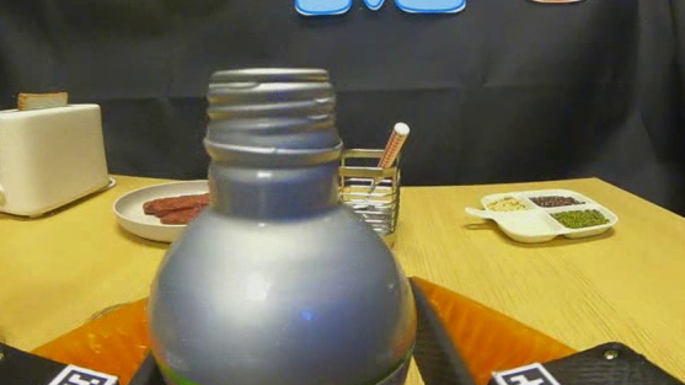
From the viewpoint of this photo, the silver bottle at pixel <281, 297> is 8.3 centimetres away.
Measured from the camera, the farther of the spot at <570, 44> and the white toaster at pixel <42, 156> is the spot at <570, 44>.
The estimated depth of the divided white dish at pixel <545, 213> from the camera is 45.4 centimetres.
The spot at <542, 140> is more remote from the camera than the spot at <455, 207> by 17.9 centimetres.
